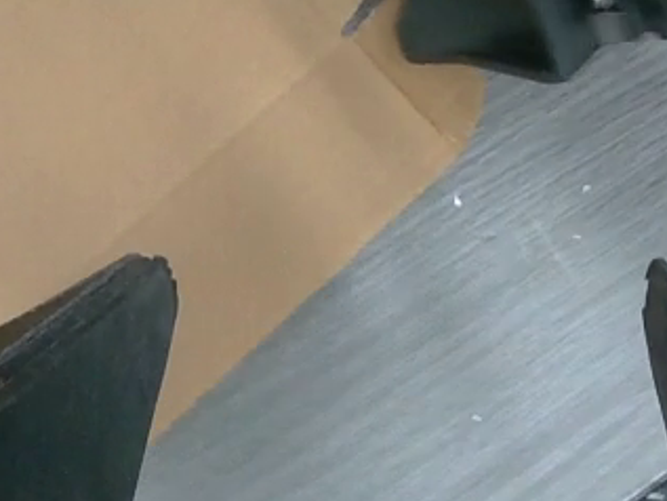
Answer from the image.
The surface at x=535, y=483 is at a depth of 29.8 centimeters.
The surface at x=341, y=161 sits 29.3 centimeters from the camera.
The z-distance from the camera to the surface at x=316, y=455 is 29.2 centimeters.
The distance from the camera to the surface at x=232, y=436 is 28.9 centimeters.
From the viewpoint of this photo, the surface at x=451, y=447 is 29.6 centimeters away.
